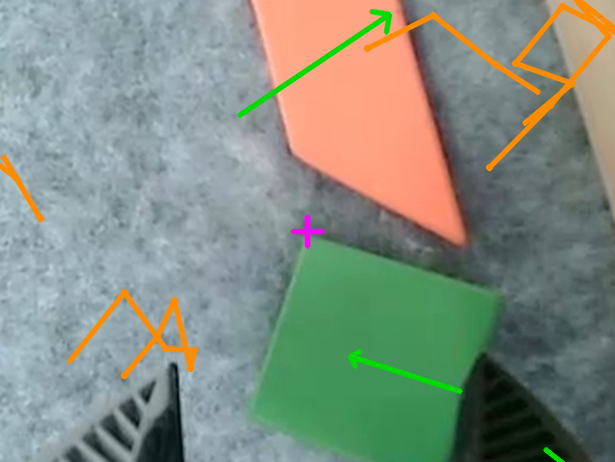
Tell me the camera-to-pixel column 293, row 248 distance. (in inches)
5.9 in
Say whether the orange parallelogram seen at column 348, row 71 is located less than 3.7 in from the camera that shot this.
no
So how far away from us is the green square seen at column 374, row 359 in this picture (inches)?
5.3 in
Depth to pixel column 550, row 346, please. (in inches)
5.5 in
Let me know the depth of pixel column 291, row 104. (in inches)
5.6 in
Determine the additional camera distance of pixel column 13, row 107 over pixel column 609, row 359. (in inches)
1.1 in
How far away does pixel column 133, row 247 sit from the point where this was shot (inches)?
6.1 in
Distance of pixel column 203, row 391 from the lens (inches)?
5.9 in
